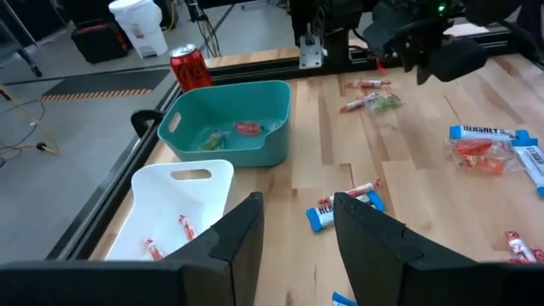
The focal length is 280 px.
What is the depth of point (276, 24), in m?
3.39
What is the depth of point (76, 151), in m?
2.15
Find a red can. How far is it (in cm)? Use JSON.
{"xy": [191, 66], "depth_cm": 54.1}
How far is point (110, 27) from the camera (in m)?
3.21
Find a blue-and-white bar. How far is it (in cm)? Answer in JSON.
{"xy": [486, 131], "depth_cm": 39.9}
